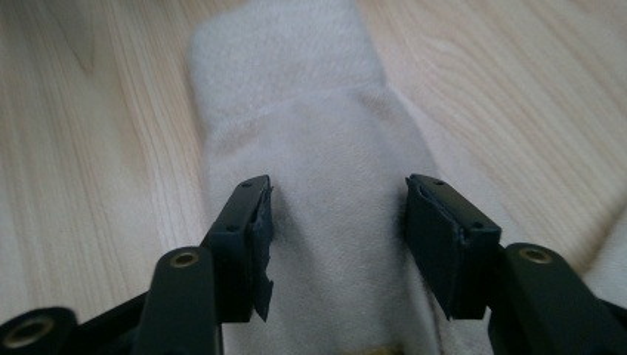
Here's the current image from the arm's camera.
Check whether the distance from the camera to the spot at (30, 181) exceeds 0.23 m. nope
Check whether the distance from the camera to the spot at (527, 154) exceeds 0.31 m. nope
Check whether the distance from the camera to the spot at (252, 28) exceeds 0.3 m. nope
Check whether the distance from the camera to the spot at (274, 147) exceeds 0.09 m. yep
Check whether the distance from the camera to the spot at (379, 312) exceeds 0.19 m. nope
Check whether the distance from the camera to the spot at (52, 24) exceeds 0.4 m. nope
